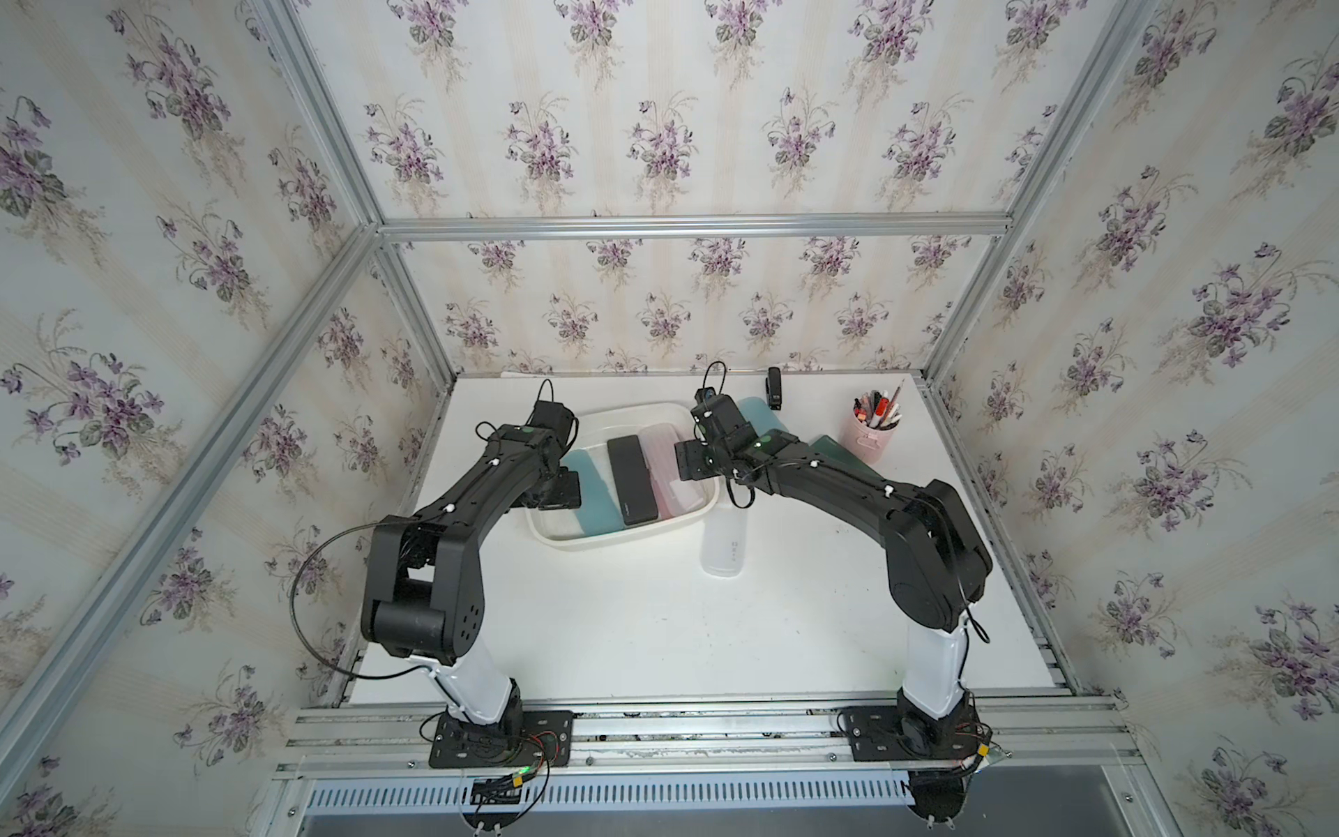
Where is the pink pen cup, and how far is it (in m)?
(875, 416), 1.011 m
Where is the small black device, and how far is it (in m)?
(774, 384), 1.184 m
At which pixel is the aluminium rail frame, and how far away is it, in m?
(1056, 767), 0.761 m
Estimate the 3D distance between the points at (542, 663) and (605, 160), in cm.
92.5
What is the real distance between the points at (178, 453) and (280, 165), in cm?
43.7
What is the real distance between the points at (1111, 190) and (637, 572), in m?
0.981
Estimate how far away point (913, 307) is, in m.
1.141
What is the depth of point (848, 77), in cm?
81.4
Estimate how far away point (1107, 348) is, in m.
0.803
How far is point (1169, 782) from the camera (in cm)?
70.6
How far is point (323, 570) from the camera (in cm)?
83.6
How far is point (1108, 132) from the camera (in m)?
0.788
